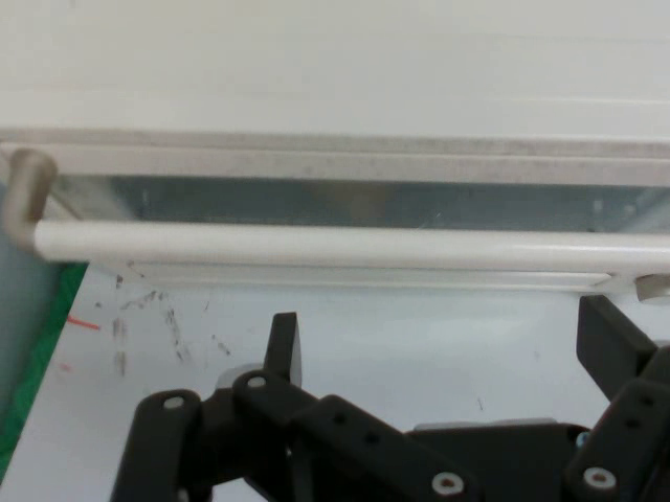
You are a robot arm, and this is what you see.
[request] Where along the depth axis is the point at (401, 374), counting from the camera?
[reply] 591 millimeters.
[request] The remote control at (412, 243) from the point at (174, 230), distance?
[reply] Remote control not visible.
[request] Find a white handle bar. Give the pixel, then the depth in millimeters.
[reply] (345, 245), 307 millimeters
